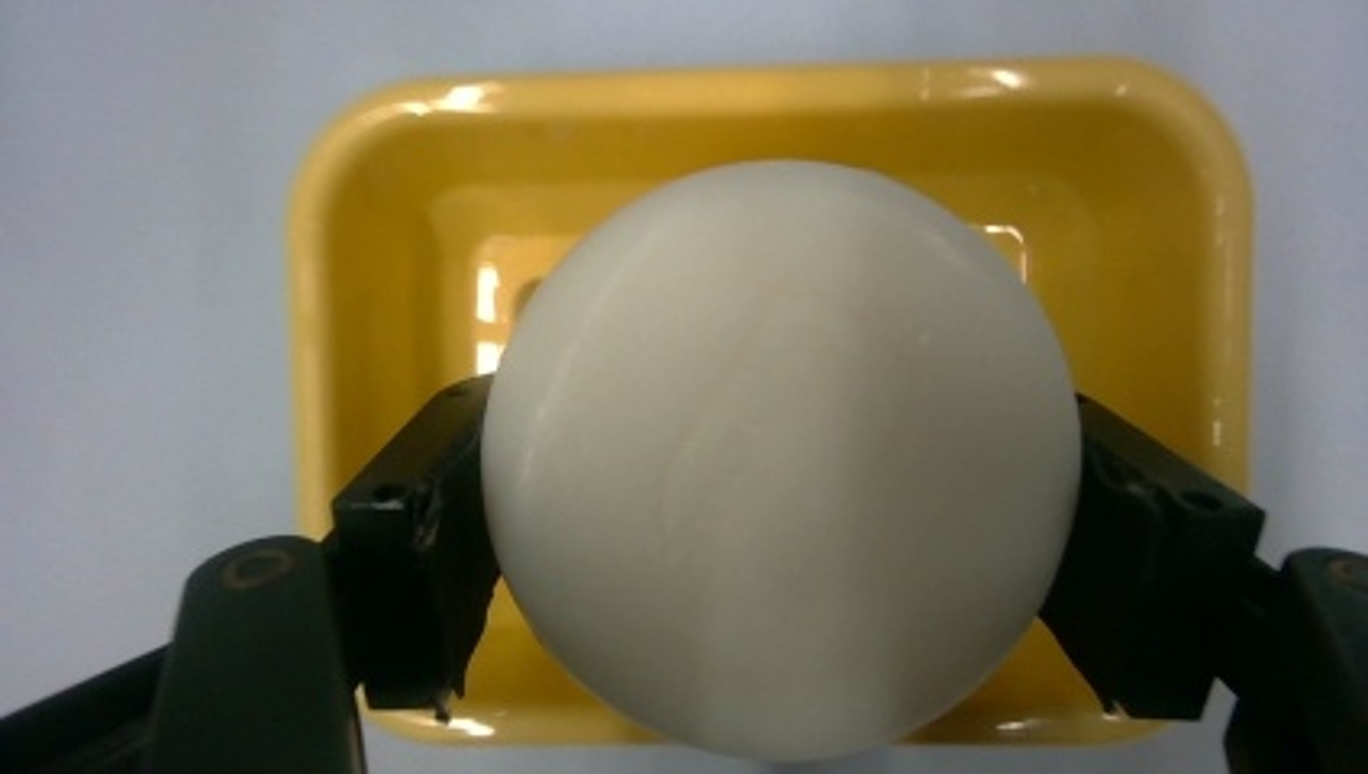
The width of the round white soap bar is 0.057m.
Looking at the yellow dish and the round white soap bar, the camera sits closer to the round white soap bar.
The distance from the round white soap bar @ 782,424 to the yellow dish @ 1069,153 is 0.071m.
